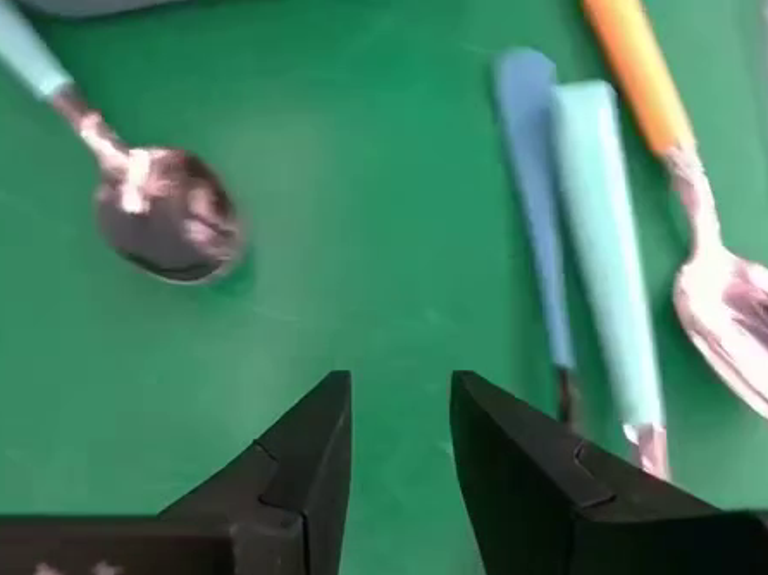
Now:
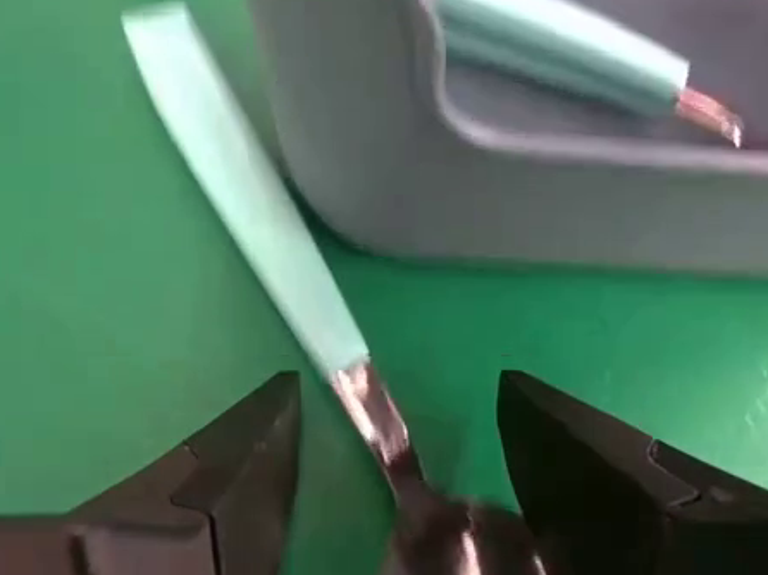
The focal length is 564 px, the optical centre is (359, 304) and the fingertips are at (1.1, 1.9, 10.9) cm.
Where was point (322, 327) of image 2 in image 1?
[30, 62]
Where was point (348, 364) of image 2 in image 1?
[58, 86]
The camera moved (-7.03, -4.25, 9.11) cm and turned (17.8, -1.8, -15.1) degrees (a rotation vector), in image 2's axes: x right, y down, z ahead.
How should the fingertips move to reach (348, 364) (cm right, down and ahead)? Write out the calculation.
Match in image 1: (58, 86)
Lens distortion: small
Without the rotation = (58, 86) rotated by (-17.8, 1.8, 15.1) degrees = (143, 211)
Shift in x = 143 - 348 = -205 px
Pixels from centre = 143 - 359 = -216 px
Depth = (focal length * move right - pixels from centre * move ahead) / shift = (564 * (-7.03) - (-216) * 9.11) / (-205) = (-3964.92 - (-1967.76)) / (-205) = -1997.16 / (-205) = 9.7 cm
Right of the camera = (x - centre x) * depth / focal length = (348 - 359) * 9.7 / 564 = -0.2 cm
Down from the camera = (y - centre y) * depth / focal length = (364 - 304) * 9.7 / 564 = 1.0 cm
From the fingertips = (right, down, depth) - fingertips = (-0.2, 1.0, 9.7) - (1.1, 1.9, 10.9) = (-1.3, -0.9, -1.2) cm
Between the fingers? maybe
